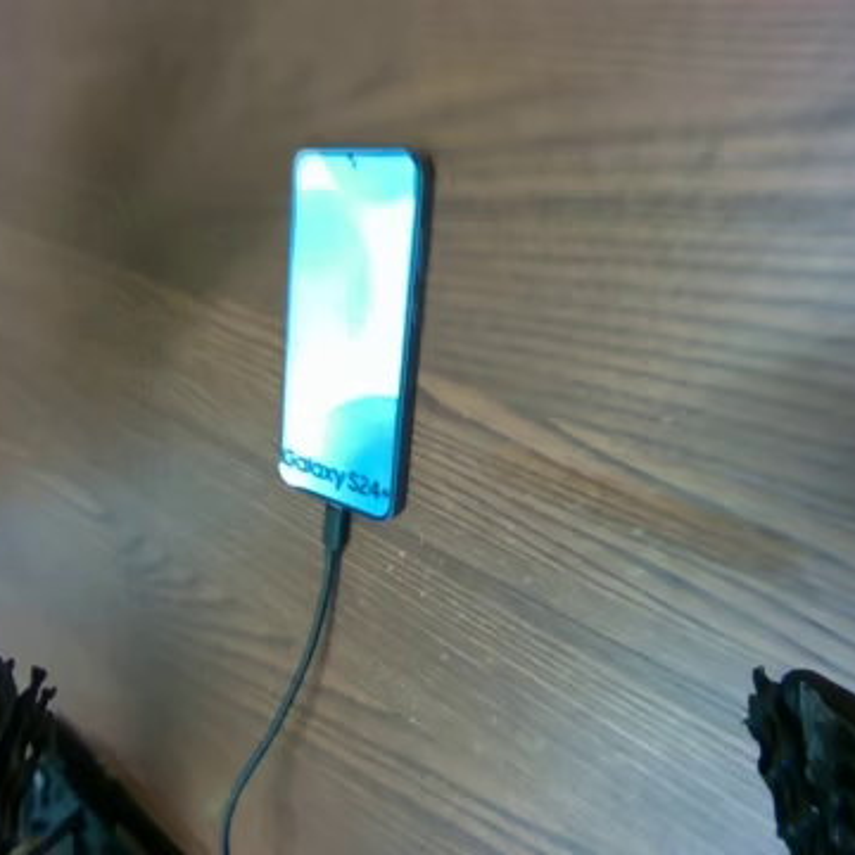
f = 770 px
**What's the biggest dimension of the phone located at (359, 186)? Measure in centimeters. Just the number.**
15.9

